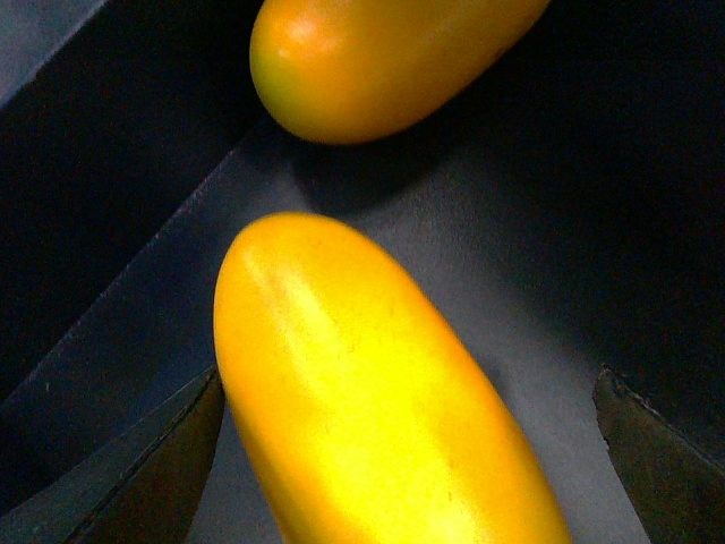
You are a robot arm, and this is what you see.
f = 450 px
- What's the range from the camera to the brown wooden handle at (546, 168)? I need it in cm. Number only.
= not found
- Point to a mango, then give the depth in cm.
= (364, 397), 8.0 cm
